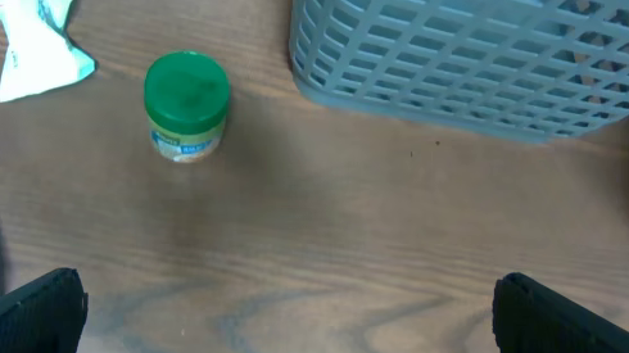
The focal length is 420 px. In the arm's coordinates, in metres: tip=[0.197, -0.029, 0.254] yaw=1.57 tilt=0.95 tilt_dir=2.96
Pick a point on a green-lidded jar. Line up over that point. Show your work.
Green-lidded jar: at (186, 80)
Spot straight below the gripper: (205, 338)
Offset right in the picture ≈ -0.037 m
Offset up in the picture ≈ 0.180 m
Picture right, in the arm's axes = (cos(yaw), sin(yaw)) = (cos(1.57), sin(1.57)) = (0.001, 1.000)
Picture up, in the arm's axes = (-sin(yaw), cos(yaw)) = (-1.000, 0.001)
Move = offset right × picture right + offset up × picture up = -0.037 × (0.001, 1.000) + 0.180 × (-1.000, 0.001) = (-0.180, -0.037) m
New position = tip + move = (0.197, -0.029) + (-0.180, -0.037) = (0.017, -0.066) m
Length of the move = √((-0.180)² + (-0.037)²) = 0.184 m
Lined up before the move (within 0.02 m)? 0.184 ≥ 0.02, so no
